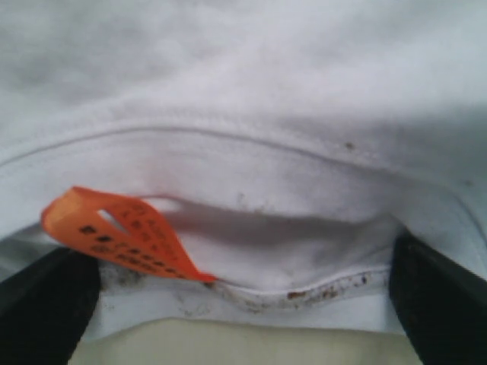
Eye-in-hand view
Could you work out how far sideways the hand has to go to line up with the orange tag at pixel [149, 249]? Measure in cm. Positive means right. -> -2.5
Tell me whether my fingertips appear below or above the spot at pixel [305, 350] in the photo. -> above
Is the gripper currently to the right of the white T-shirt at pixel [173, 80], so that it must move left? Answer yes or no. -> yes
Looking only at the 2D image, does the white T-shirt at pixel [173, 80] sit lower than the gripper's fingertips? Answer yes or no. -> no
